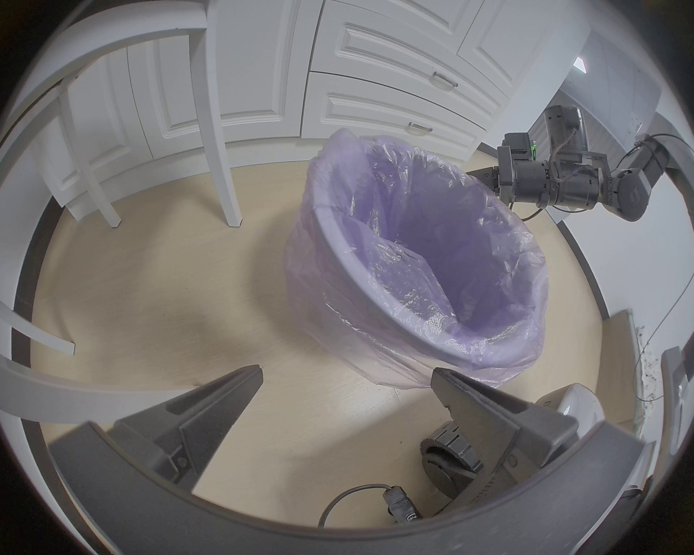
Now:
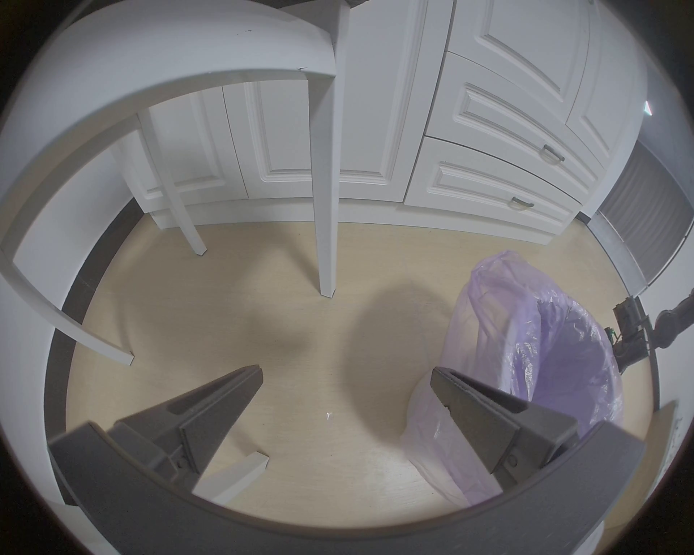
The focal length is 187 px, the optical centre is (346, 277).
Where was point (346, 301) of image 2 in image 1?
[253, 227]
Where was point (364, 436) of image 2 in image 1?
[288, 341]
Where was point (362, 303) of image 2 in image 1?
[268, 226]
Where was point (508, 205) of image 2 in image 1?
[406, 131]
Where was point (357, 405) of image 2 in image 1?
[275, 312]
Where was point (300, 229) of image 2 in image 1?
[206, 178]
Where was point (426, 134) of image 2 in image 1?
[311, 70]
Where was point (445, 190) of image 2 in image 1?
[339, 120]
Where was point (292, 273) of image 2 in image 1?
[201, 216]
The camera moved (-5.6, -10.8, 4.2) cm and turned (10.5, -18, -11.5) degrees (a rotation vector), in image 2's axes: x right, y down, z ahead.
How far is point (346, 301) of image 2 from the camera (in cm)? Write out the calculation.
Same point in image 1: (253, 227)
Lens distortion: too large to triangulate
Depth by eye ≈ 38.2 cm
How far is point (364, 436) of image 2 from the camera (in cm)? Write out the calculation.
Same point in image 1: (288, 341)
Lens distortion: too large to triangulate
Depth by eye ≈ 24.2 cm
